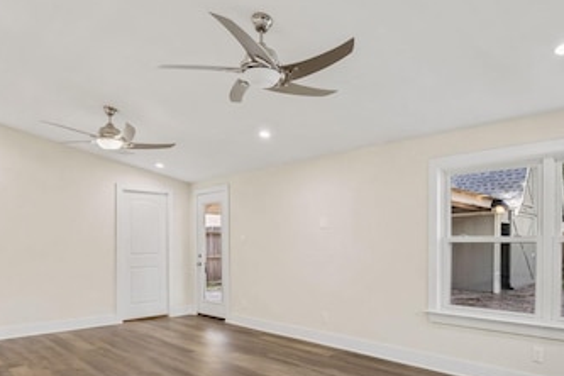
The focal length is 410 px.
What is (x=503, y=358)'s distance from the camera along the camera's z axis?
324 cm

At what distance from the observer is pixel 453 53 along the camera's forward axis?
274 centimetres

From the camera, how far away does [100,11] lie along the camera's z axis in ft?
10.1

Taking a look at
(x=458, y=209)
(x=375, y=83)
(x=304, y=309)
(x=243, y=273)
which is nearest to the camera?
(x=375, y=83)

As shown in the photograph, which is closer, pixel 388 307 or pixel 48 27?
pixel 48 27

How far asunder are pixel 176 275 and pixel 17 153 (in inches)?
114

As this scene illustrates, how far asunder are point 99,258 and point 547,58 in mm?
6143

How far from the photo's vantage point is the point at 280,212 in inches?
224

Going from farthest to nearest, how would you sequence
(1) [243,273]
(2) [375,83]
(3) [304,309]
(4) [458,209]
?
(1) [243,273]
(3) [304,309]
(4) [458,209]
(2) [375,83]

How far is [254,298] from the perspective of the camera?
5962 mm

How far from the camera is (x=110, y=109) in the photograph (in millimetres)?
4761

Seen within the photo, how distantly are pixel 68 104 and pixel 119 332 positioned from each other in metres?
3.04

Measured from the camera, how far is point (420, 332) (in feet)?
12.7

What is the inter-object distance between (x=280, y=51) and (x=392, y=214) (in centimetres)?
209

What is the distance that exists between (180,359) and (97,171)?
11.4 ft

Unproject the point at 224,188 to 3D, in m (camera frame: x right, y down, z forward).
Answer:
(-0.86, 0.07, 6.71)

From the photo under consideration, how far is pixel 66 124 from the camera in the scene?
5531mm

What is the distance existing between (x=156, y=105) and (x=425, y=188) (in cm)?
283

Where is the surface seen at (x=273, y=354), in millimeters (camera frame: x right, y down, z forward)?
(-72, 1889, 4436)

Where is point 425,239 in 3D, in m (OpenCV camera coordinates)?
(1.45, 0.53, 3.94)

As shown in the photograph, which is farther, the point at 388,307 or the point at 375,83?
the point at 388,307

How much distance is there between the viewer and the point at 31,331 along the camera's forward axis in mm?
5713

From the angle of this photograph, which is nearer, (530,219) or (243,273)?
(530,219)
